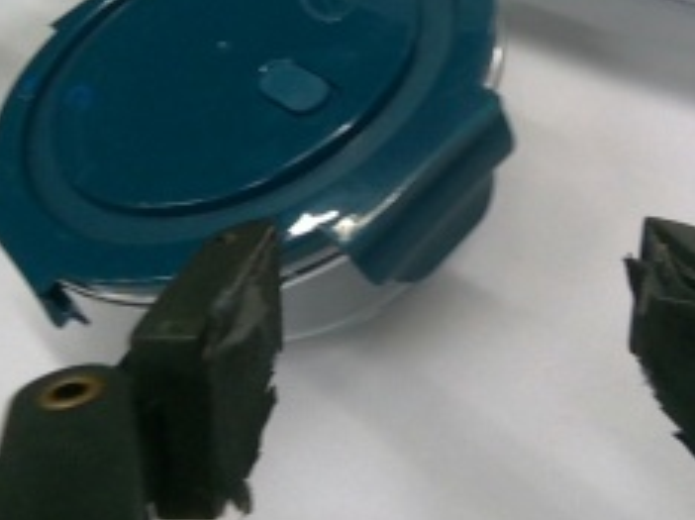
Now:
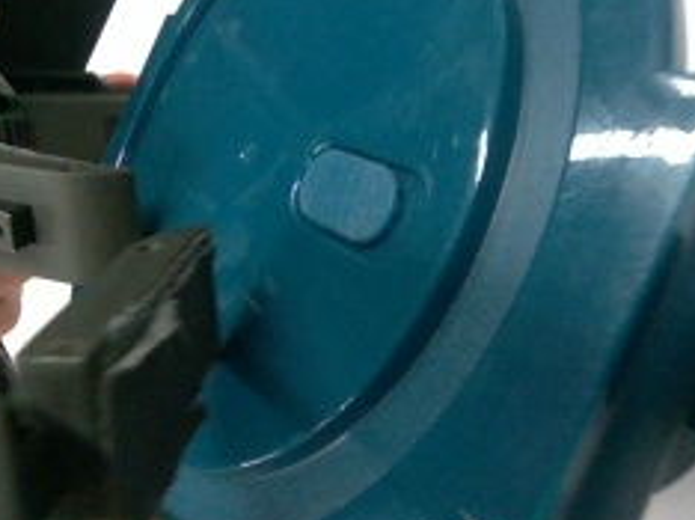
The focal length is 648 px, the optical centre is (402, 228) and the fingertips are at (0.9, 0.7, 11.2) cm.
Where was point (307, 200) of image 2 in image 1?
[265, 81]
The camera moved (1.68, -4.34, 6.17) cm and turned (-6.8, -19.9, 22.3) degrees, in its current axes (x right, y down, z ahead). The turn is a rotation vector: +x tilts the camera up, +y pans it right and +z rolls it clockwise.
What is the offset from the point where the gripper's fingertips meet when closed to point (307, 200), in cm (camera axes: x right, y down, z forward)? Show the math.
In image 1: (265, 81)
Lens distortion: small
Without the rotation = (265, 81) rotated by (6.8, 19.9, -22.3) degrees = (426, 25)
Parallax in y = 25 - 200 = -175 px
Pixels from centre = 25 - 228 = -203 px
Depth = (focal length · move down - pixels from centre · move ahead) / parallax = (648 · (-4.34) - (-203) · 6.17) / (-175) = (-2812.32 - (-1252.51)) / (-175) = -1559.81 / (-175) = 8.9 cm
Right of the camera = (x - centre x) · depth / focal length = (307 - 402) · 8.9 / 648 = -1.3 cm
Down from the camera = (y - centre y) · depth / focal length = (200 - 228) · 8.9 / 648 = -0.4 cm
From the fingertips = (right, down, depth) - fingertips = (-1.3, -0.4, 8.9) - (0.9, 0.7, 11.2) = (-2.2, -1.1, -2.3) cm
Between the fingers? maybe
